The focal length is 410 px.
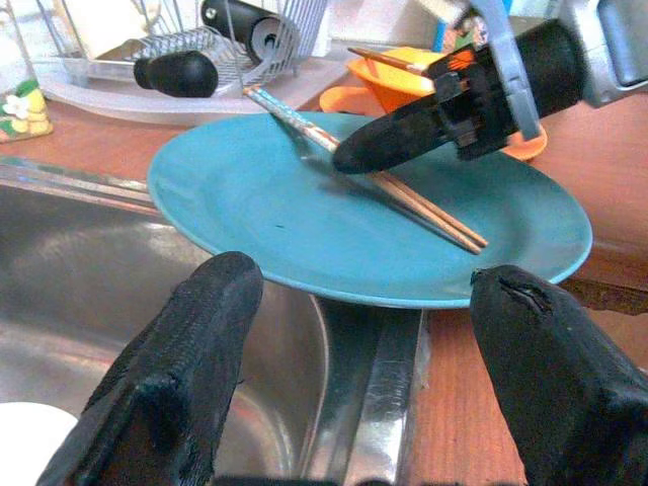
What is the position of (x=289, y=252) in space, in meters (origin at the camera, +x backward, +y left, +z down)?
(-0.208, 0.019, 0.004)

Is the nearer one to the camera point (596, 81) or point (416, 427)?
point (416, 427)

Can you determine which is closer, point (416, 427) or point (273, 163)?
point (416, 427)

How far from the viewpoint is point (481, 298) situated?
0.315 ft

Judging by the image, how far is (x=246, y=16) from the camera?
554 millimetres

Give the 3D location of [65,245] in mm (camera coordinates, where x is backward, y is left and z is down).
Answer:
(-295, 187, 1)

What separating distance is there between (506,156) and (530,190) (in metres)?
0.039

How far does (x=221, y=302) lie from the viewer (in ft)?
0.252

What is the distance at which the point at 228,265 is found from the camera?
0.300 ft

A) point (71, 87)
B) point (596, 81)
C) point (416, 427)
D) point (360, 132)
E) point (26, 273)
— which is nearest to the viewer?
point (416, 427)

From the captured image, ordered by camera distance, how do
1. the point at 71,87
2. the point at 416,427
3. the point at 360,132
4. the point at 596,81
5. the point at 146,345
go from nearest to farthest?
the point at 146,345
the point at 416,427
the point at 596,81
the point at 360,132
the point at 71,87

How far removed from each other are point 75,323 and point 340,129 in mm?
267

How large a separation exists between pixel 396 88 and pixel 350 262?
178 mm

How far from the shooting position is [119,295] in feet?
0.991

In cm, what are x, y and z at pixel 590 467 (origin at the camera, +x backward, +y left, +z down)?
(-6.2, -4.0, 3.3)

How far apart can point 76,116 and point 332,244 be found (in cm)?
34.5

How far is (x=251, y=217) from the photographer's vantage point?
230mm

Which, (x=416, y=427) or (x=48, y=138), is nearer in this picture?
(x=416, y=427)

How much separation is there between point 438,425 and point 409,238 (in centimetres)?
10.4

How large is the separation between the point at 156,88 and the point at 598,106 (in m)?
0.365

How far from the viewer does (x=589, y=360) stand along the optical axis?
63 mm

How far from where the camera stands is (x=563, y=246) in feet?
0.611

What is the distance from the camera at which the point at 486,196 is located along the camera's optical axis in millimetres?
251
